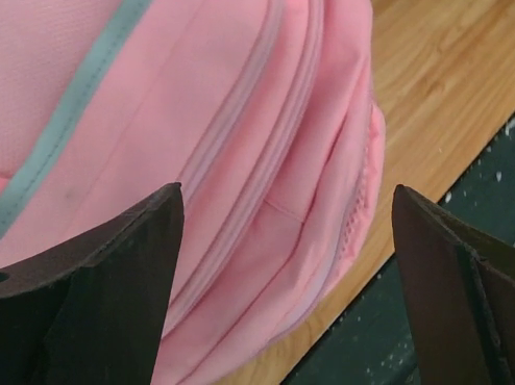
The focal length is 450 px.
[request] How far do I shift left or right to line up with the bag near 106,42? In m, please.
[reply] left 0.073
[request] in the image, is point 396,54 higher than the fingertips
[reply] yes
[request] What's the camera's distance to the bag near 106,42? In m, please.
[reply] 0.179
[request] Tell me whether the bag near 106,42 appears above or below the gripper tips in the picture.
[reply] above
